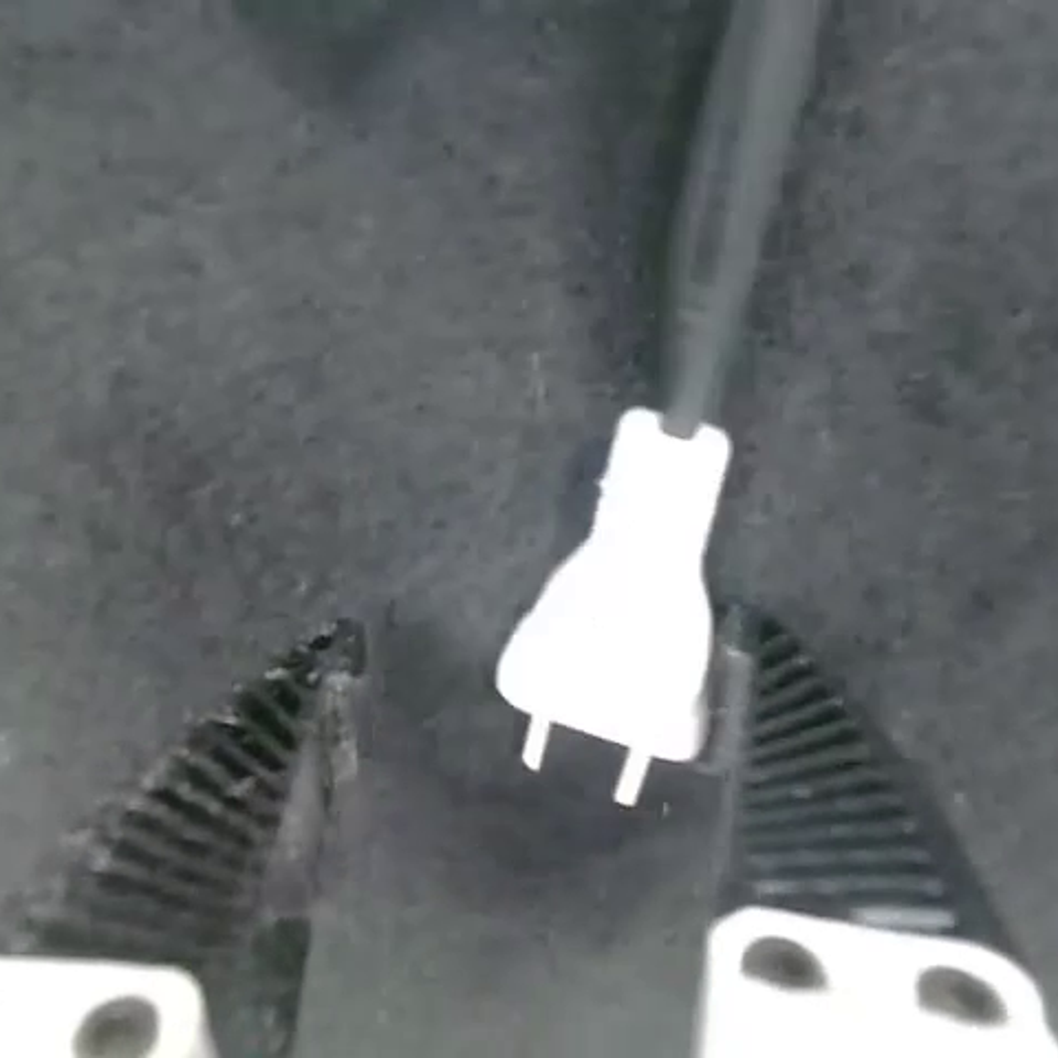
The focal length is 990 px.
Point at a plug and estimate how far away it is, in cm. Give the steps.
Pixel: (602, 660)
Endpoints: (538, 598), (711, 612)
Size in pixels = √((711 − 538)² + (612 − 598)²) = 174 px
Real size ≈ 2.0 cm
Distance = focal length × real size ÷ size in pixels = 990 × 2.0 ÷ 174 = 11.4 cm
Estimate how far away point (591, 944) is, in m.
0.152
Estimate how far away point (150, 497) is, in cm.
11.6
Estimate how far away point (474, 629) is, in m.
0.124
